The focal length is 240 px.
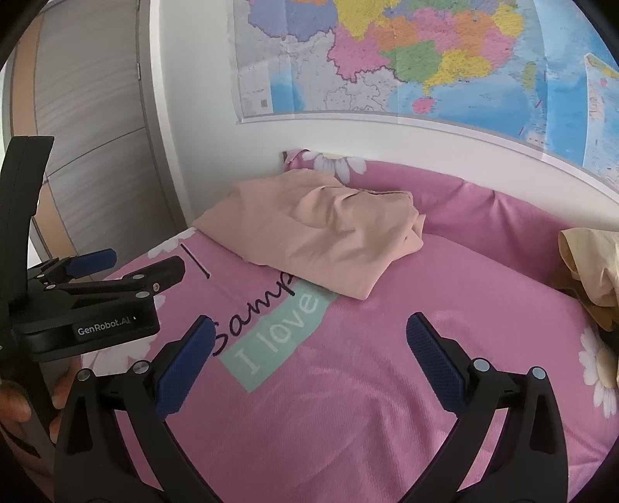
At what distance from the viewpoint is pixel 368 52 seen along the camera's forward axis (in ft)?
0.997

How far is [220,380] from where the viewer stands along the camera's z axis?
0.581 ft

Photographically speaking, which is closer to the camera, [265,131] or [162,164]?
[265,131]

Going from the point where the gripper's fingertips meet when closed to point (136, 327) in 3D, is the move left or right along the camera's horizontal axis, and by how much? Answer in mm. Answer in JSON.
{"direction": "left", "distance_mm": 79}

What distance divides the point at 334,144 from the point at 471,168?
0.282 meters

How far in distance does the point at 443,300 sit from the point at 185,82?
1183mm

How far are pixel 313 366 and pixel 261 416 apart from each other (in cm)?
6.2

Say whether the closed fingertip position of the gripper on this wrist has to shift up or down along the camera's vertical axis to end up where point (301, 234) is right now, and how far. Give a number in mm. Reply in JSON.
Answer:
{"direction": "up", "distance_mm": 55}

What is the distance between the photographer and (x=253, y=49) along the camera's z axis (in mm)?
453

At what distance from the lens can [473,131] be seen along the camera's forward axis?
0.267m

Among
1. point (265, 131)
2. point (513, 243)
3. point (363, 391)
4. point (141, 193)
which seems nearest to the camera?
point (363, 391)

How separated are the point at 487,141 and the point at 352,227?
10.23 inches

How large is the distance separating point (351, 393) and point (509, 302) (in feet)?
0.677

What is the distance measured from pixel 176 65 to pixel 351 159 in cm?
103.0

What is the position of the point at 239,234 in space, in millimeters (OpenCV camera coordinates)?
(-93, -22, 308)

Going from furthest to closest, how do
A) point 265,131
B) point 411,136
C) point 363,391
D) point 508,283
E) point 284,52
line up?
point 265,131, point 284,52, point 411,136, point 508,283, point 363,391

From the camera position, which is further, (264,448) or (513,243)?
(513,243)

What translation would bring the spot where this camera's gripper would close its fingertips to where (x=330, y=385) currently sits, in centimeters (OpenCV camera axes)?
(1.6, 7.2, 4.0)

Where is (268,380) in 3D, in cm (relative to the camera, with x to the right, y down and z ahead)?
(-3.5, 10.9, 17.8)

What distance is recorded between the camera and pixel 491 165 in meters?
0.273

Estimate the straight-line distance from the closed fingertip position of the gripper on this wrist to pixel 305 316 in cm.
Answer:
10.6

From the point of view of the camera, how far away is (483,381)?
5.2cm

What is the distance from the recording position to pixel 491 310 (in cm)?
19.8

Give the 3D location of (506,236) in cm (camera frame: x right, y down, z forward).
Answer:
(30.6, -2.1, 27.9)

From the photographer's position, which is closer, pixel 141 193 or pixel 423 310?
pixel 423 310

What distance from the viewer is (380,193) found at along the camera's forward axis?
36.4 cm

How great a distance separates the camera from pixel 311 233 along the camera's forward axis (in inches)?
10.87
